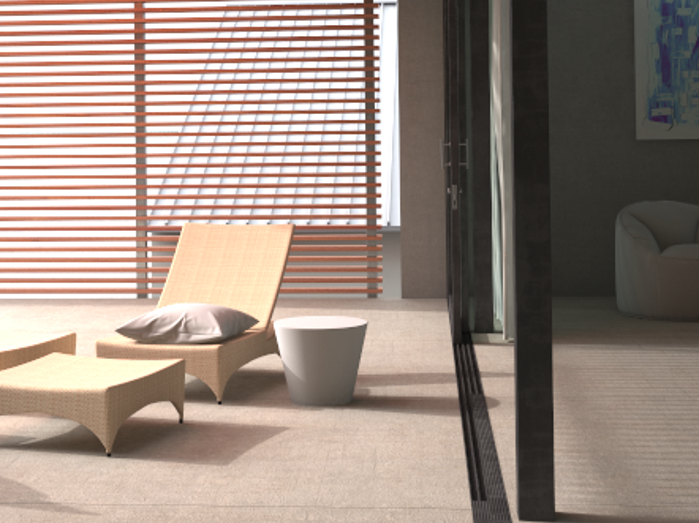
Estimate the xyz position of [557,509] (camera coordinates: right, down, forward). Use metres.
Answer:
(0.73, 0.86, 5.06)

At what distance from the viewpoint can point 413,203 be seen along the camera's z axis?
36.9 feet

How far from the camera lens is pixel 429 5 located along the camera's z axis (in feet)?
36.4

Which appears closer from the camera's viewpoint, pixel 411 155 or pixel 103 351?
pixel 103 351

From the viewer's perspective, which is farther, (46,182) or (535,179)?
(46,182)

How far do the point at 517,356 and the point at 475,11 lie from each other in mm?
4643

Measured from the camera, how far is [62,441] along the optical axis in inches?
246

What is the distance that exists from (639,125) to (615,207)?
0.68 metres

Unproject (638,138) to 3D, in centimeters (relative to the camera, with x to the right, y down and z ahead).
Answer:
(227, -98, 1107)

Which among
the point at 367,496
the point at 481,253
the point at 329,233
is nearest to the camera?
the point at 367,496

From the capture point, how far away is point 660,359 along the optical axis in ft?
26.9

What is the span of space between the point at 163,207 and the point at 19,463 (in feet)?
18.8

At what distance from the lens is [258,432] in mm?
6422

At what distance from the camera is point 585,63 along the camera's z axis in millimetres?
11061

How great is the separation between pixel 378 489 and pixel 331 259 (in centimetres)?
603

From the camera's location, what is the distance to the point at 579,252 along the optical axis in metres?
11.2

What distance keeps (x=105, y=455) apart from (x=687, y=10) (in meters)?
6.79

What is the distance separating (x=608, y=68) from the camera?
11060 mm

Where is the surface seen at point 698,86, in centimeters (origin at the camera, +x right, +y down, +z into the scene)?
(274, -138, 1100)

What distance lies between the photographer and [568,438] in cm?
618

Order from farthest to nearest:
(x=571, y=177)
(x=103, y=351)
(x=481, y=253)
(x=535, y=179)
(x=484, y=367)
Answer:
1. (x=571, y=177)
2. (x=481, y=253)
3. (x=484, y=367)
4. (x=103, y=351)
5. (x=535, y=179)

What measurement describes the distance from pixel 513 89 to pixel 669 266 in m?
5.24
